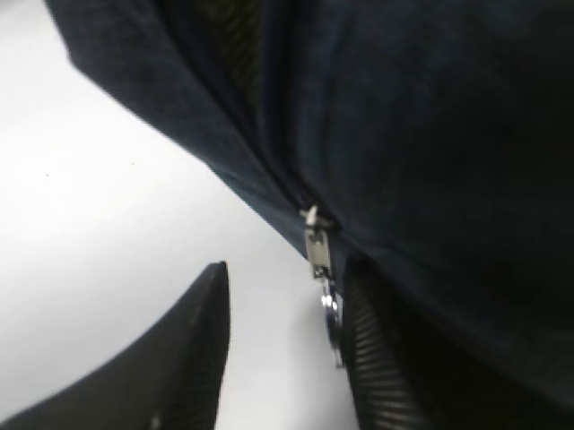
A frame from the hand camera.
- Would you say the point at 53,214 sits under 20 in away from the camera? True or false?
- true
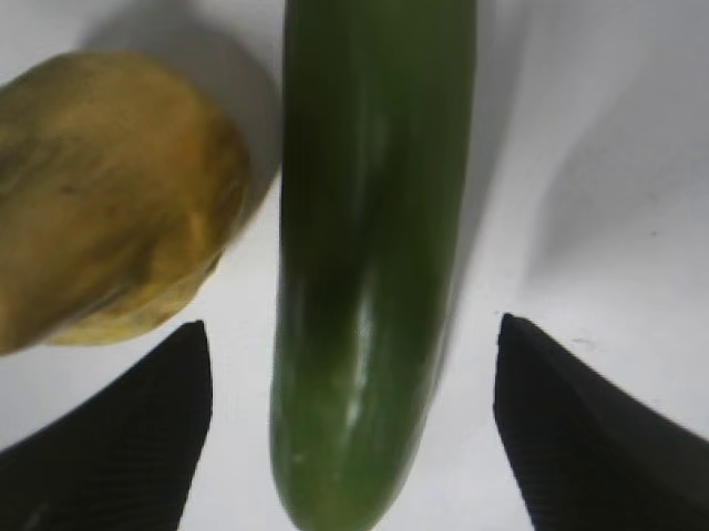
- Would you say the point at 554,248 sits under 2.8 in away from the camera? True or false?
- false
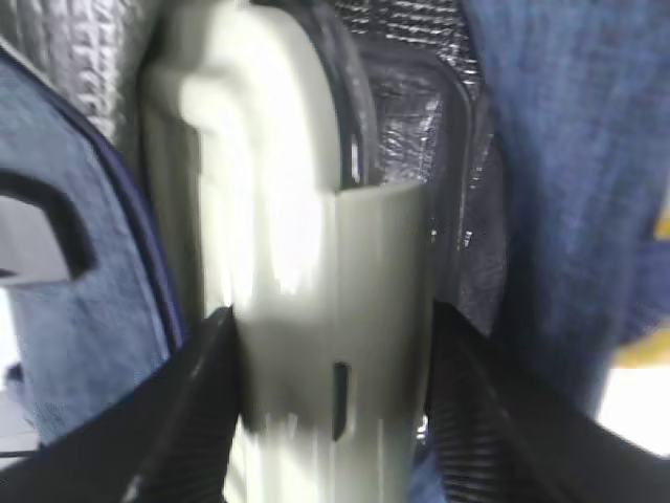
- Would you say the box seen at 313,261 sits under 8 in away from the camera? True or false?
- true
